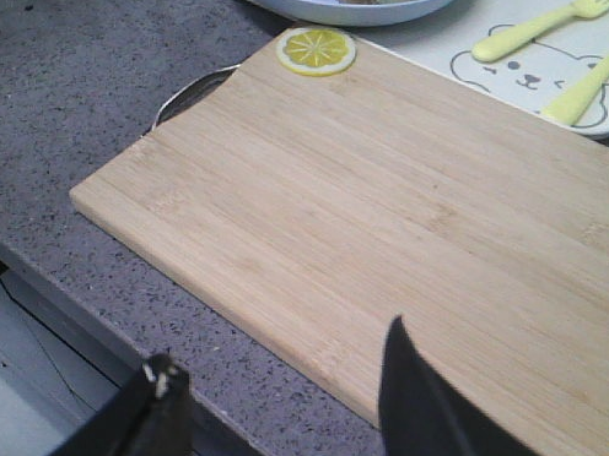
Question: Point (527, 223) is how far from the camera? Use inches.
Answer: 14.0 in.

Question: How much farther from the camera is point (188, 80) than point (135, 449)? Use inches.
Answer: 14.7 in.

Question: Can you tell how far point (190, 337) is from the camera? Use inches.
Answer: 12.5 in.

